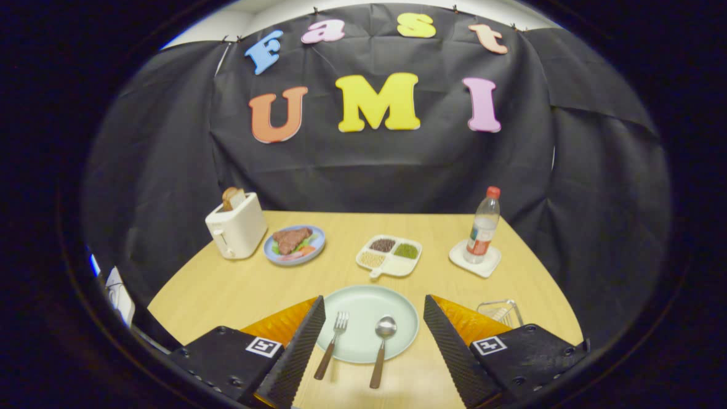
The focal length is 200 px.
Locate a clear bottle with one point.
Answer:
[484,226]

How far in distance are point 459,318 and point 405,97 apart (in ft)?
2.866

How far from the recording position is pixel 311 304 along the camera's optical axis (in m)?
0.121

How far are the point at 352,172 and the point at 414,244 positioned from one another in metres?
0.455

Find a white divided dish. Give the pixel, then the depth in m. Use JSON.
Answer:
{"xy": [389, 256], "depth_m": 0.501}

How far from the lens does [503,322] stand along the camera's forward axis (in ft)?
0.795

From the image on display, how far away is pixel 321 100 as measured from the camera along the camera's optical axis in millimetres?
745

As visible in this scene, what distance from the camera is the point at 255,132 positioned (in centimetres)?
81.0

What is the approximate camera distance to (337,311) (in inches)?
13.28

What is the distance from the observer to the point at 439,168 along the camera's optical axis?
2.602 ft

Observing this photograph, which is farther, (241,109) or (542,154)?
(241,109)

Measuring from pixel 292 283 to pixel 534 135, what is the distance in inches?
46.16

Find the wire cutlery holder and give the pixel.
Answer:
(500, 313)

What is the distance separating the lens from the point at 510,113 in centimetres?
63.4

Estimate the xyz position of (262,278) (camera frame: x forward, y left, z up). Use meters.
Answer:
(0.432, 0.267, -0.215)

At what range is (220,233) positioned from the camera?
436 millimetres

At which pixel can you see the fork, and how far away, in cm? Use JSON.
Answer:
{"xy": [332, 344], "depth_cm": 24.8}

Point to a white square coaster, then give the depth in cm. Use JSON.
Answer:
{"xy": [474, 260], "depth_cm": 43.4}

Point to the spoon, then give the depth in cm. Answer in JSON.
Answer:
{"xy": [381, 350], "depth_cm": 24.0}

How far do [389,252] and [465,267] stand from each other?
0.682 feet

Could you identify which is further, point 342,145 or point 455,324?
point 342,145

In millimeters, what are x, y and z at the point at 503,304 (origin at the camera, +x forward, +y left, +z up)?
(289, -295, -245)

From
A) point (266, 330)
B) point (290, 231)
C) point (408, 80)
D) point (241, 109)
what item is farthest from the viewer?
point (241, 109)
